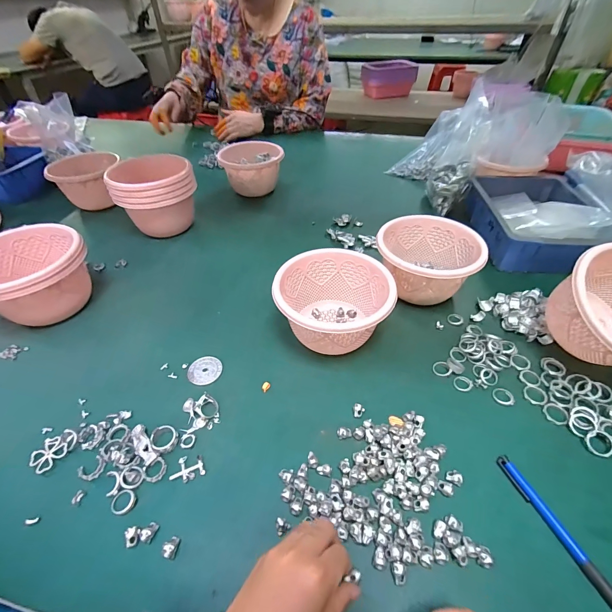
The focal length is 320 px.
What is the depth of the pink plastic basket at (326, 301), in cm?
43.1
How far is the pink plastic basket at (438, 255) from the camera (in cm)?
48.9
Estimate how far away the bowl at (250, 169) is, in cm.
75.7
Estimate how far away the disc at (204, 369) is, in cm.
41.2
